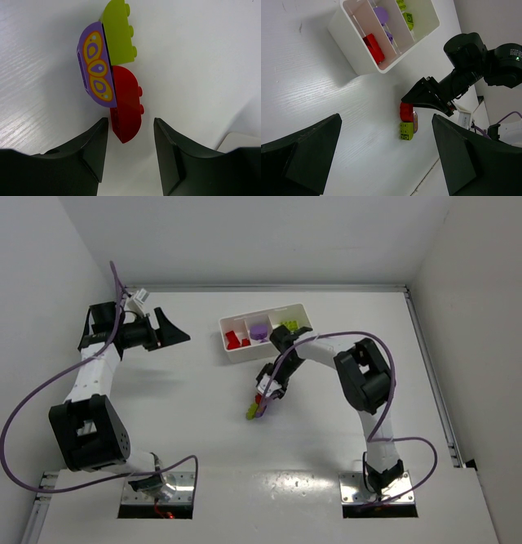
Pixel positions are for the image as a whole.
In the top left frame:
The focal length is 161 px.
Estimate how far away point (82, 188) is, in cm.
7.4
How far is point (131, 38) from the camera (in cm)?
15.2
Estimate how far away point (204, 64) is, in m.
0.19
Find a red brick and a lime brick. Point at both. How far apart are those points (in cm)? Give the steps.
Red brick: at (127, 110), depth ≈ 12.7 cm
Lime brick: at (118, 35), depth ≈ 11.4 cm
Gap in the image plane ≈ 5.5 cm
Depth gap = 12.7 - 11.4 = 1.3 cm
Straight-line distance = sqrt(gap in the image plane^2 + depth gap^2) = sqrt(5.5^2 + 1.3^2) = 5.7 cm
